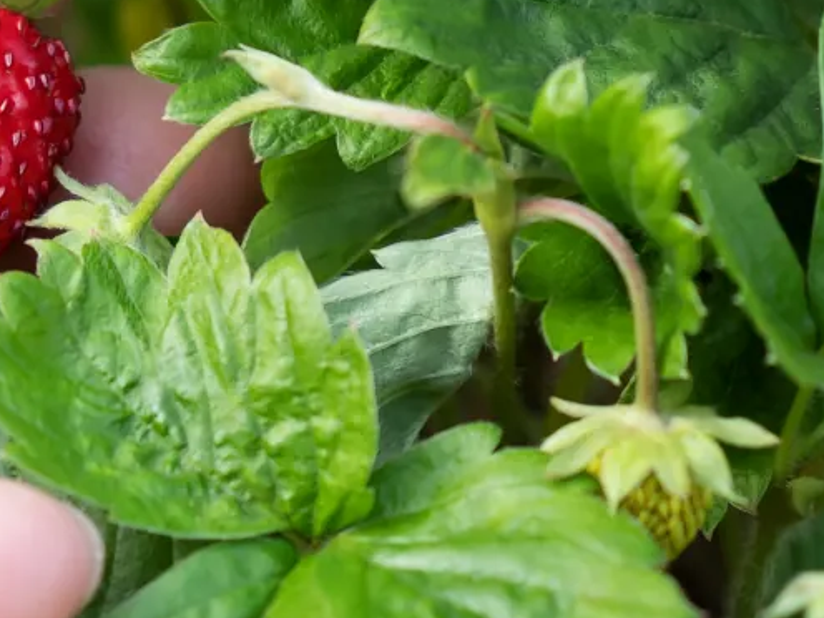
Tell me the distance between the camera and the plant stem at (623, 269). 19.0cm
